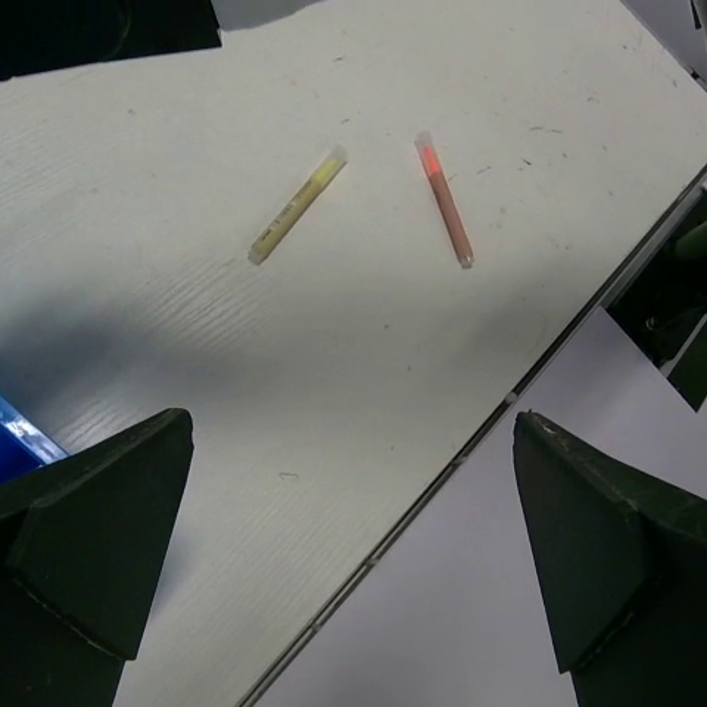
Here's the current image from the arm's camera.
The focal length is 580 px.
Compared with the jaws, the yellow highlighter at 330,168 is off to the left.
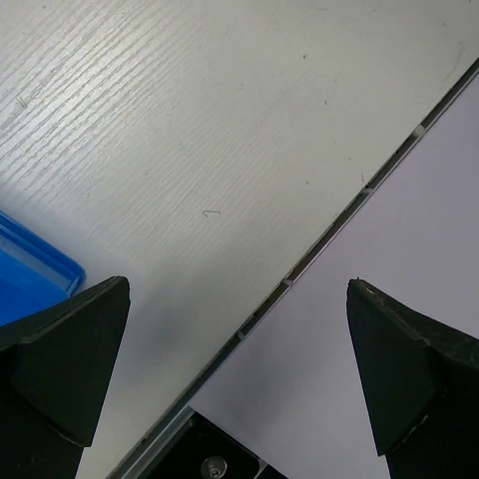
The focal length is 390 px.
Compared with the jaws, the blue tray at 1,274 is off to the left.
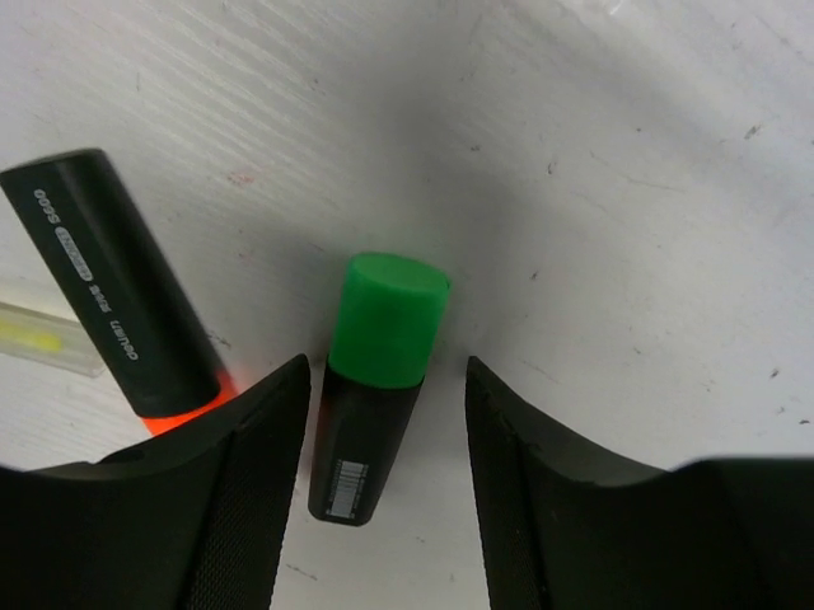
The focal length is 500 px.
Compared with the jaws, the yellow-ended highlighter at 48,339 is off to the left.
